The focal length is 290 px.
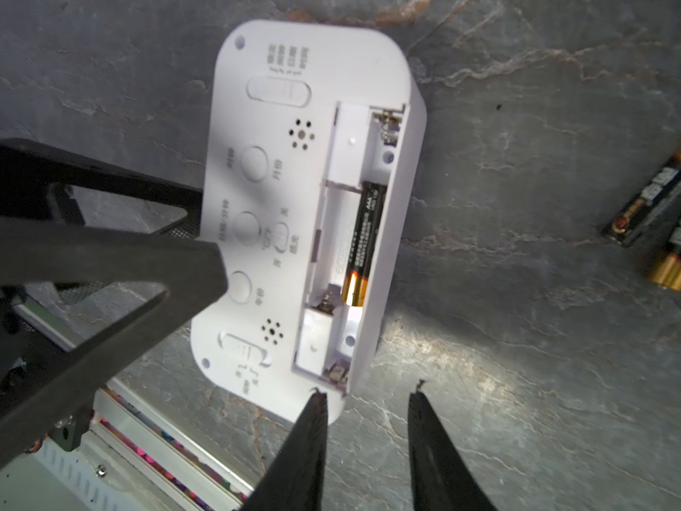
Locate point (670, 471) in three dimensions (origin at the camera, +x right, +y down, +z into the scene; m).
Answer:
(0.138, 0.084, 0.110)

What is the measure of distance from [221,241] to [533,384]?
14.8 centimetres

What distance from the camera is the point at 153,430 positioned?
0.768 feet

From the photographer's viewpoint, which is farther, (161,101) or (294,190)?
(161,101)

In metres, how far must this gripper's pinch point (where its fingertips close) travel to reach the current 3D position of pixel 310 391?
0.026

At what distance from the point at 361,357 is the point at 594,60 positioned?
14.1 centimetres

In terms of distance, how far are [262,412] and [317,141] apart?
162mm

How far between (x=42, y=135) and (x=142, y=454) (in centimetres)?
23.6

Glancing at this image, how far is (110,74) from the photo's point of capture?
0.194 meters

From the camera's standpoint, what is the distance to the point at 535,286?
0.119 meters

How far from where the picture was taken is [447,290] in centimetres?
13.3

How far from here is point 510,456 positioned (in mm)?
133

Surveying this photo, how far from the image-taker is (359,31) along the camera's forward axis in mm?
88

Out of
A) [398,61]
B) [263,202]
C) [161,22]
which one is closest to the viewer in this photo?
[398,61]

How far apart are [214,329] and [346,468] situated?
112mm

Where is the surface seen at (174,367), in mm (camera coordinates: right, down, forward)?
(-114, 72, 212)

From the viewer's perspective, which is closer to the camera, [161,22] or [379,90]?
[379,90]

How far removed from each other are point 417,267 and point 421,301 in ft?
0.052

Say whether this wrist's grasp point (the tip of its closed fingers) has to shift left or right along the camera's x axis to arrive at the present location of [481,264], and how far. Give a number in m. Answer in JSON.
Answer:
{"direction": "right", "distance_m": 0.055}

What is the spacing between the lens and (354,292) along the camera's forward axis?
10.5 cm

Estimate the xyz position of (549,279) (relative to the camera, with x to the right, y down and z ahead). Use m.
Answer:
(0.090, 0.009, 0.116)

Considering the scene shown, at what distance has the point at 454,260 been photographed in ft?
0.426

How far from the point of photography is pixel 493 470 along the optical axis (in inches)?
5.41

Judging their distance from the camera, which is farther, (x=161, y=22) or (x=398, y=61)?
(x=161, y=22)

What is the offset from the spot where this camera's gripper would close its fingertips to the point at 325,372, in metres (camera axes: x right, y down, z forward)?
(-0.014, -0.006, 0.017)

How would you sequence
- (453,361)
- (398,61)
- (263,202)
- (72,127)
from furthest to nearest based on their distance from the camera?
1. (72,127)
2. (453,361)
3. (263,202)
4. (398,61)

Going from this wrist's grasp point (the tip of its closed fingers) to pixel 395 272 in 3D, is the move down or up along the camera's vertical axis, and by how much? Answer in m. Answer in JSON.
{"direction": "up", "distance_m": 0.041}
